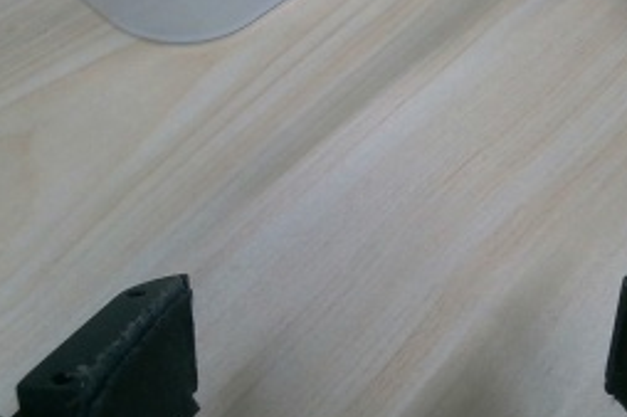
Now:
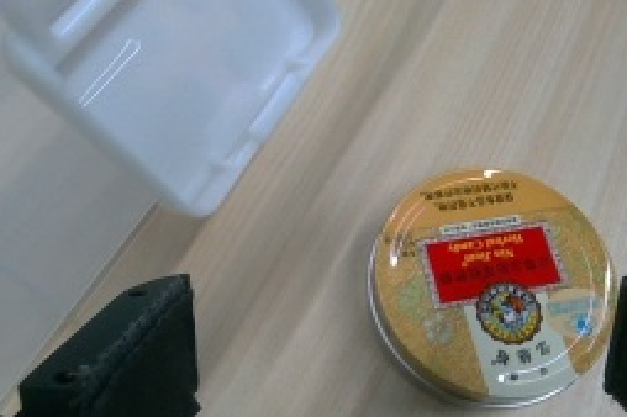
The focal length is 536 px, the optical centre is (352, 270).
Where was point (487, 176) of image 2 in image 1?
out of view
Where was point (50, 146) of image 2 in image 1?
out of view
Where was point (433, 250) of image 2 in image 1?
out of view
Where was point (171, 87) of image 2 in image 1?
out of view
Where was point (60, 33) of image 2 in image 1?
out of view
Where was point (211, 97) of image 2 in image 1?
out of view
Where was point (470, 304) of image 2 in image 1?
out of view
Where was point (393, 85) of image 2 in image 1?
out of view
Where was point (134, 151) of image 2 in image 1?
out of view
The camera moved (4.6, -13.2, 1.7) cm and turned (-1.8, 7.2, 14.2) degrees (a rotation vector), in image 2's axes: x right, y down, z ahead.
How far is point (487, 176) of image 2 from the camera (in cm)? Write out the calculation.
Same point in image 1: out of view, so can't triangulate
Depth by eye ≈ 16.2 cm
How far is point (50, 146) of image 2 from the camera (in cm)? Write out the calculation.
Same point in image 1: out of view, so can't triangulate
Depth by eye ≈ 18.0 cm
